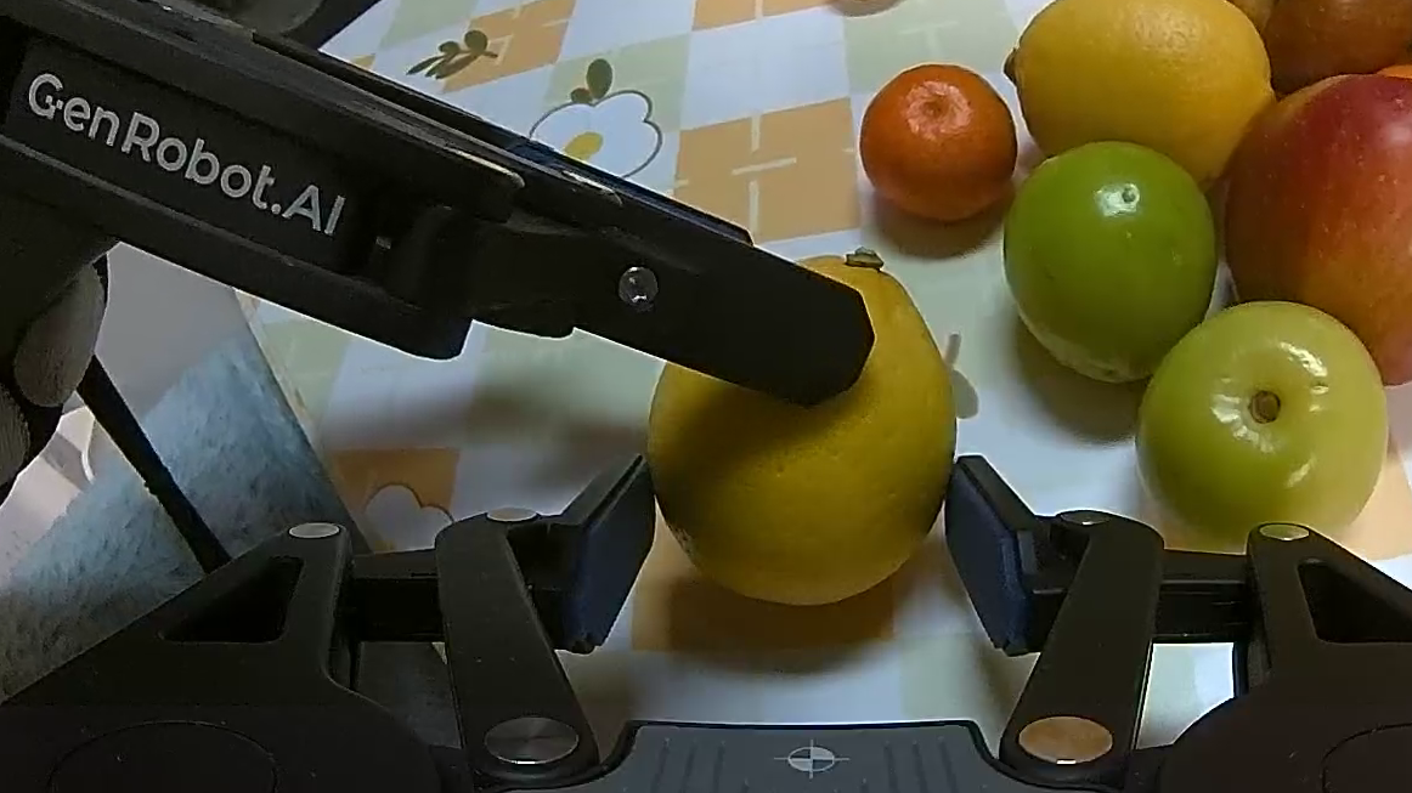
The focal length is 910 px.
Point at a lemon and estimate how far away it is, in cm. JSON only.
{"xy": [784, 502], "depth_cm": 12.5}
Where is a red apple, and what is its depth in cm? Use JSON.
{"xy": [1378, 205], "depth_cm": 14.6}
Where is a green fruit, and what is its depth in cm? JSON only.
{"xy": [1108, 232], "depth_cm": 17.5}
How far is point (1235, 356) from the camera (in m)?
0.147
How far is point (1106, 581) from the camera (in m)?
0.083
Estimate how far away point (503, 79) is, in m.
0.355
